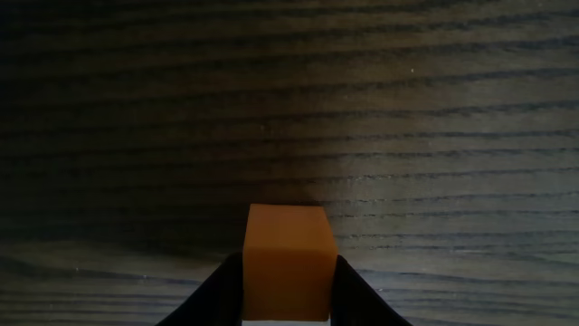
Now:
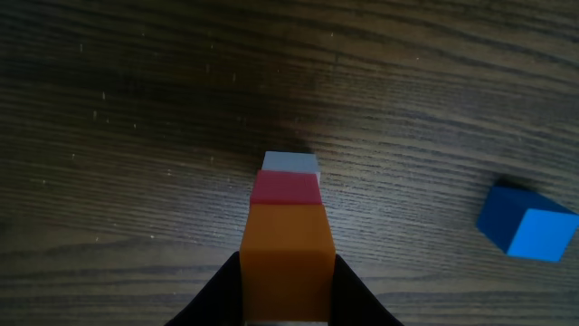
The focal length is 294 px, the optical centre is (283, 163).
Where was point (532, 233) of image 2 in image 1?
out of view
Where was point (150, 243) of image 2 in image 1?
out of view
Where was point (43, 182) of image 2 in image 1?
out of view
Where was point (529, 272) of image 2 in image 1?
out of view
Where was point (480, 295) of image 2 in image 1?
out of view
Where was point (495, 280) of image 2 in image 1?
out of view
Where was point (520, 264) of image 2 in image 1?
out of view
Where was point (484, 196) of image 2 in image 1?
out of view
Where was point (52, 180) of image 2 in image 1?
out of view
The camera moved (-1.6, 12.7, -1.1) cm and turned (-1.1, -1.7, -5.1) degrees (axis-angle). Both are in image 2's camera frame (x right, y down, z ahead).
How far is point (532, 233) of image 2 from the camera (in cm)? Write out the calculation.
Match in image 1: out of view, so can't triangulate
Depth ≈ 13.6 cm
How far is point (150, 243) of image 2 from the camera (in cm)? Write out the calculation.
Match in image 1: out of view, so can't triangulate
Depth ≈ 17.1 cm
